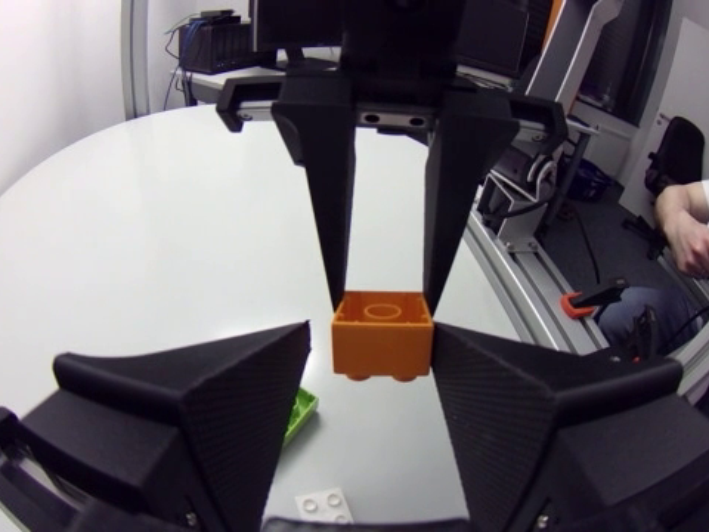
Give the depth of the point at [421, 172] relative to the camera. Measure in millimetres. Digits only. 574
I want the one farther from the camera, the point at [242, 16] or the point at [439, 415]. point at [242, 16]
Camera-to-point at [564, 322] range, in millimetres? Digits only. 289
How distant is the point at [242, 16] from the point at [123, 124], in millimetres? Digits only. 1356
